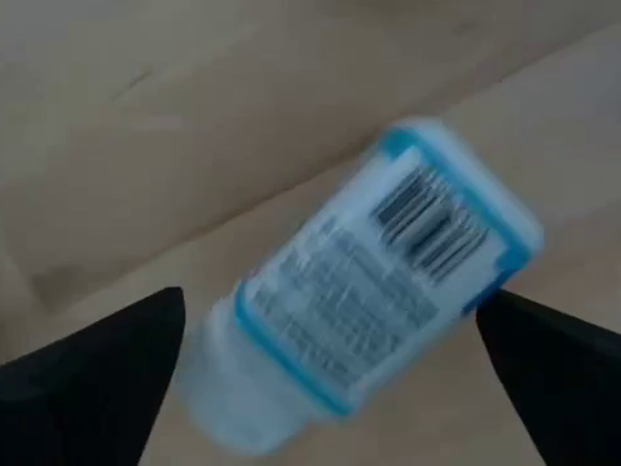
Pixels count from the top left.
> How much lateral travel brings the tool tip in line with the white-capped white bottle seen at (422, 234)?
14 mm right, roughly.
